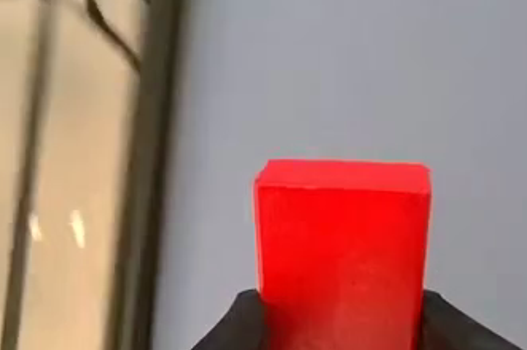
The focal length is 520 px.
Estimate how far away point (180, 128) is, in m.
0.288
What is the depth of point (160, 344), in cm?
29.2
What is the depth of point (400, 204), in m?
0.087
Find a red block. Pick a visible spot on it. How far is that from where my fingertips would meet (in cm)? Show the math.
Where the fingertips would meet: at (345, 324), depth ≈ 11.0 cm
Red block: at (344, 210), depth ≈ 8.9 cm
Ahead = object depth - fingertip depth = 8.9 - 11.0 = -2.1 cm
Right of the fingertips ≈ -0.2 cm
Down from the fingertips ≈ -2.3 cm
Straight-line distance = sqrt(ahead^2 + right^2 + down^2) = sqrt((-2.1)^2 + (-0.2)^2 + (-2.3)^2) = 3.1 cm
